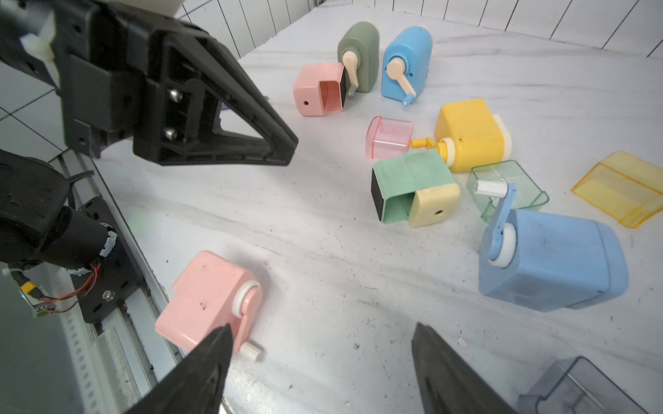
So how far is the surface at x=214, y=14 from the surface at x=148, y=348 in millimeters? A rough figure will do. Number only.

642

Report the depth value at the surface at x=307, y=199. I need it in millimeters. A rough figure will do. Number only.

320

If you measured from the camera, would the surface at x=205, y=267 or the surface at x=127, y=52 be closer?

surface at x=127, y=52

Checking: how far is the surface at x=500, y=246 from my camera right now in millimeters? A rough figure will do. Number only.

184

From where this photo was taken, how far away is the surface at x=214, y=14 in millimeters? A rough figure will do. Number only.

547

